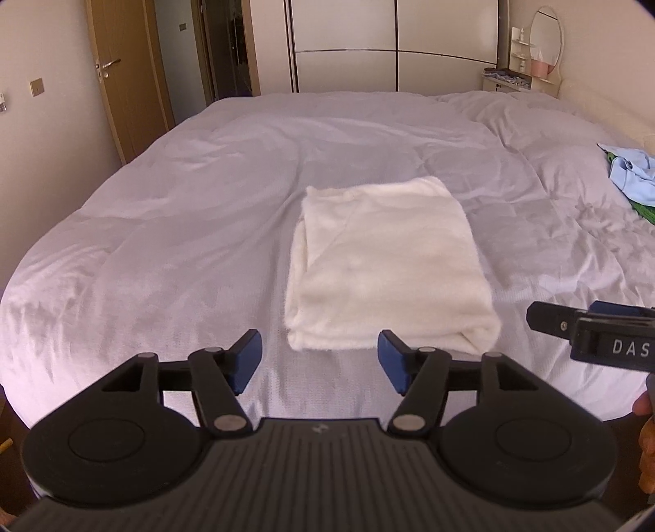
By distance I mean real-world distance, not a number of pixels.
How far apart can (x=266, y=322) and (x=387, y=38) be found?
2247 millimetres

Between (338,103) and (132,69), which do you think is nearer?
(338,103)

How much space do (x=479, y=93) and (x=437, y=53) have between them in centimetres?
98.4

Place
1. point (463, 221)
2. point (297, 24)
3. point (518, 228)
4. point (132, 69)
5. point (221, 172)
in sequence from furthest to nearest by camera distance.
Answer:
point (297, 24) → point (132, 69) → point (221, 172) → point (518, 228) → point (463, 221)

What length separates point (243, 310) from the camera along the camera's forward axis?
36.0 centimetres

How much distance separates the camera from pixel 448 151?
2.346ft

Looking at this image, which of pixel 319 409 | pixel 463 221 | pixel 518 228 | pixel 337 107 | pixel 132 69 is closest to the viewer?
pixel 319 409

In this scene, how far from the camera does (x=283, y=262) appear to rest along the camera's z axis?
421 millimetres

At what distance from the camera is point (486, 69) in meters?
1.657

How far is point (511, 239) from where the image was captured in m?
0.418

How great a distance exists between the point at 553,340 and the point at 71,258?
2.375 ft

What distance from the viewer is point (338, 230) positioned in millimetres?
358

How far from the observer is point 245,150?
2.262 ft

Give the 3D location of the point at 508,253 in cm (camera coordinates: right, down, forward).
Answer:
(27.1, -1.5, 38.9)

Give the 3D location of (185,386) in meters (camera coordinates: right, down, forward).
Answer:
(-0.045, 0.040, 0.085)

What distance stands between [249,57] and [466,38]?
1.634 metres

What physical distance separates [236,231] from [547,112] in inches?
42.81

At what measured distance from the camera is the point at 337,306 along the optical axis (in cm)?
28.2

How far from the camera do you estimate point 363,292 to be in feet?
0.955

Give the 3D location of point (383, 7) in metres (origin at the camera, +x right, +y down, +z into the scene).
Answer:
(0.423, -1.825, 1.561)

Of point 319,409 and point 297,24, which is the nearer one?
point 319,409

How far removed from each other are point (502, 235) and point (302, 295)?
1.124 feet

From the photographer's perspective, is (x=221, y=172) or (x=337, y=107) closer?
(x=221, y=172)
